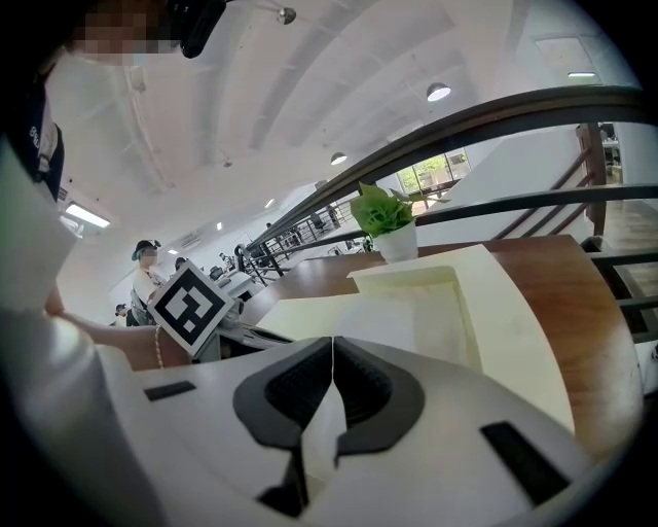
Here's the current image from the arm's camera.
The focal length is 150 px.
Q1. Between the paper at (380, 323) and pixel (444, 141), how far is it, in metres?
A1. My estimate is 0.42 meters.

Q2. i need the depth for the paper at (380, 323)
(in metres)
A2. Roughly 0.23 meters.

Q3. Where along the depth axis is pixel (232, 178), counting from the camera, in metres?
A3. Depth: 3.37 meters.

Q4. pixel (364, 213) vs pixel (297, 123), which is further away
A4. It would be pixel (297, 123).

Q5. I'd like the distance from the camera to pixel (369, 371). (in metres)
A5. The camera is 0.06 meters from pixel (369, 371).

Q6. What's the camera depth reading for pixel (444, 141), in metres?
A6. The depth is 0.26 meters.

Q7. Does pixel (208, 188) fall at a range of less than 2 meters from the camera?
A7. No.

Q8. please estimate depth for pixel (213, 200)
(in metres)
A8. Maybe 3.25 meters.

